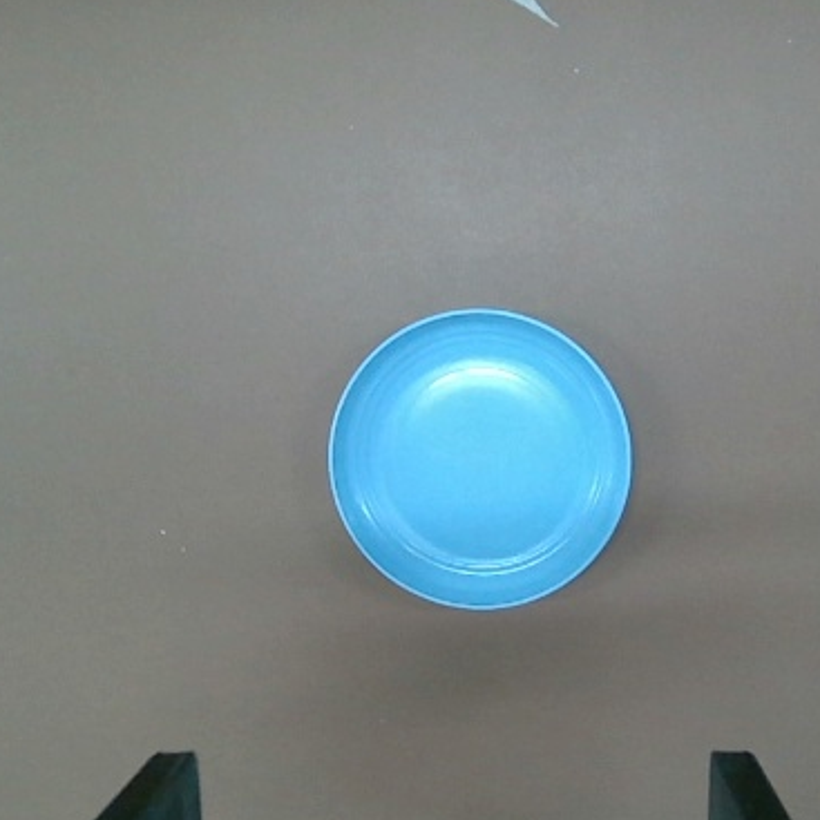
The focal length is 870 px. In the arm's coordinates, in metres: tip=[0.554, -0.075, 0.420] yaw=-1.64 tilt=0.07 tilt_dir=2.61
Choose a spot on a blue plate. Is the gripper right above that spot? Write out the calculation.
Blue plate: pixel (477, 430)
Going straight down, the gripper lands at: (516, 444)
Gap right in the image ≈ -0.026 m
Gap up in the image ≈ 0.010 m
Image right, in the arm's axes = (cos(yaw), sin(yaw)) = (cos(-1.64), sin(-1.64)) = (-0.069, -0.998)
Image up, in the arm's axes = (-sin(yaw), cos(yaw)) = (0.998, -0.069)
Move = gap right · image right + gap up · image up = -0.026 · (-0.069, -0.998) + 0.010 · (0.998, -0.069) = (0.012, 0.025) m
New position = tip + move = (0.554, -0.075) + (0.012, 0.025) = (0.566, -0.050) m
Length of the move = √(0.012² + 0.025²) = 0.028 m
Lined up (within 0.02 m)? 0.028 ≥ 0.02, so no
